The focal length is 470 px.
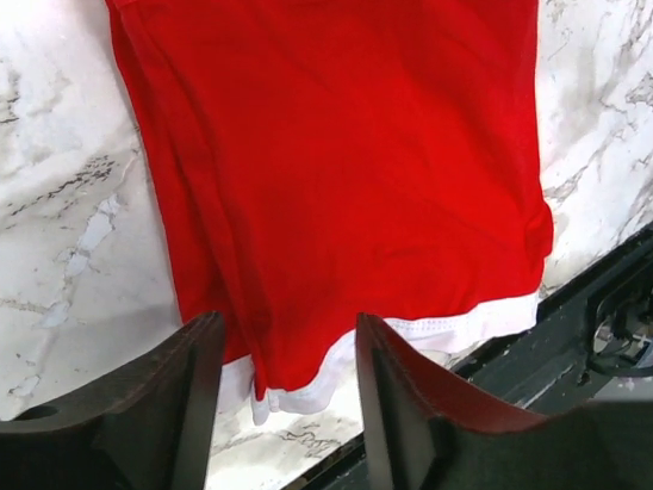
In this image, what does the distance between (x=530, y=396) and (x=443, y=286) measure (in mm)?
194

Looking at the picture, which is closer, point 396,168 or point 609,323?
point 396,168

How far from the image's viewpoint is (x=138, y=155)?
14.4 cm

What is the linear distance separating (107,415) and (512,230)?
22.1 cm

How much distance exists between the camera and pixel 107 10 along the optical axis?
0.424 ft

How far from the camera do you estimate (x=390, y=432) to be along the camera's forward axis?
86 millimetres

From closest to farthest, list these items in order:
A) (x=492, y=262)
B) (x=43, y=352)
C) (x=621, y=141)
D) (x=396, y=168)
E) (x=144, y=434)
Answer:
(x=144, y=434) → (x=43, y=352) → (x=396, y=168) → (x=492, y=262) → (x=621, y=141)

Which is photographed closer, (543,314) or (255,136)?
(255,136)

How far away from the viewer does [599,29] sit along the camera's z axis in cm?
27.0

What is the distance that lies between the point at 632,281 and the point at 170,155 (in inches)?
15.15

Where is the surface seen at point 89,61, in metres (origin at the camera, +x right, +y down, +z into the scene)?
(-0.066, -0.051, 0.130)

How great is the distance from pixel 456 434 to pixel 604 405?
0.76 inches

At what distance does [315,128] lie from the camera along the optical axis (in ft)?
0.555

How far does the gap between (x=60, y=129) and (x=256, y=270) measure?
0.233ft

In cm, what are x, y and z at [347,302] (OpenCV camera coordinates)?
(0.8, 2.3, 19.1)

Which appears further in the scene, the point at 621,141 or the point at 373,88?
the point at 621,141

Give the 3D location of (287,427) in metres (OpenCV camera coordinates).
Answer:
(-0.018, 0.085, 0.214)

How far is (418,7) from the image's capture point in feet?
0.573

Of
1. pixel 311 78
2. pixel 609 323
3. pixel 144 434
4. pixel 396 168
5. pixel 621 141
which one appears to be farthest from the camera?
pixel 609 323

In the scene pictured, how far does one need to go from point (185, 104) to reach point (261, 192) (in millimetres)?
37

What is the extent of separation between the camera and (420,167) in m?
0.205

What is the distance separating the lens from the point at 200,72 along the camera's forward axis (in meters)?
0.137

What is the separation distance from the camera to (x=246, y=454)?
8.02 inches
